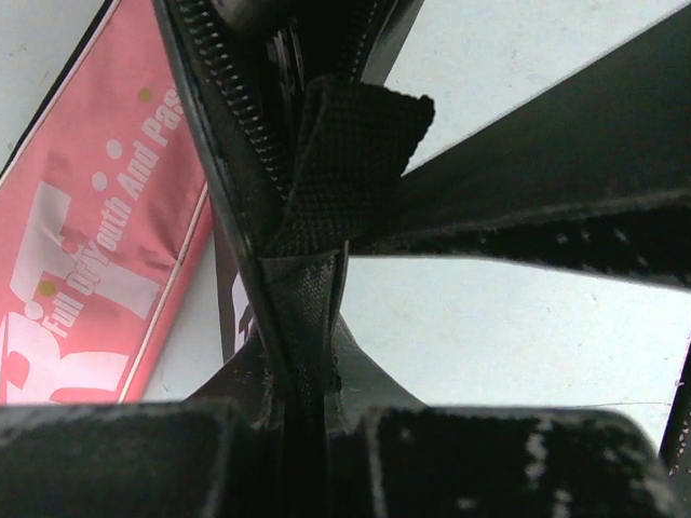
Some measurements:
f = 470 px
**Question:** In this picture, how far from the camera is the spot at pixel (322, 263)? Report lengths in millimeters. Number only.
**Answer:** 81

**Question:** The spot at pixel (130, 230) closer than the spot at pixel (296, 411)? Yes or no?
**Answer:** no

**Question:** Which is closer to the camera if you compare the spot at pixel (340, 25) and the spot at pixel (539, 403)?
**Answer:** spot at pixel (340, 25)

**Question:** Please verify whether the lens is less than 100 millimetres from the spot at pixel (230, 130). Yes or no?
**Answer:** yes

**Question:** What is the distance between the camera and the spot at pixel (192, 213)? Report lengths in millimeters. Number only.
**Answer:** 289

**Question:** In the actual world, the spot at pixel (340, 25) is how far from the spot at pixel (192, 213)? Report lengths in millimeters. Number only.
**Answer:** 230

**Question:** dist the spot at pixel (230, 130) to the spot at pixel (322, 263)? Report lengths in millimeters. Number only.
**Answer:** 27

